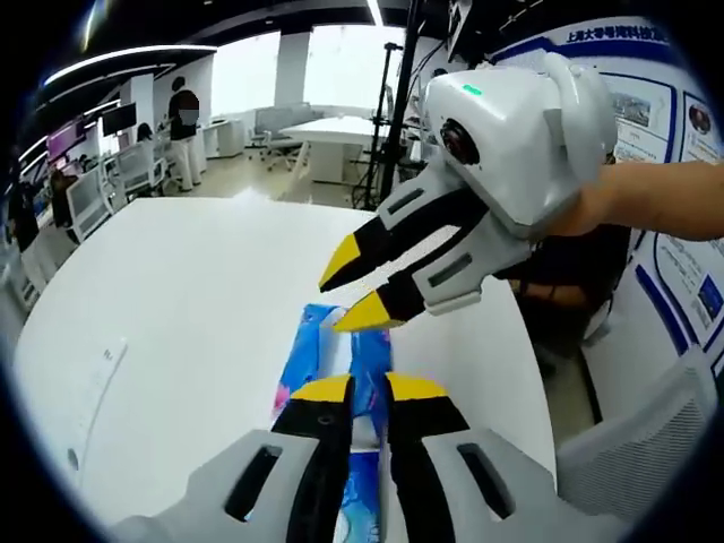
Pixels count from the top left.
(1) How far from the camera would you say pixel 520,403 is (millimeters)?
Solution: 209 millimeters
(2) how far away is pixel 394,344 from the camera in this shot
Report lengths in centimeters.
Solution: 26.9 centimeters
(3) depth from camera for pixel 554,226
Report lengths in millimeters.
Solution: 87 millimeters
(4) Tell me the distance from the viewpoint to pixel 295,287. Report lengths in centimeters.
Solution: 32.1 centimeters
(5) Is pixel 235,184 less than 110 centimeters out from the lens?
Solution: No
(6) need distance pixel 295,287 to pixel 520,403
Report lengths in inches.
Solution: 13.1 inches
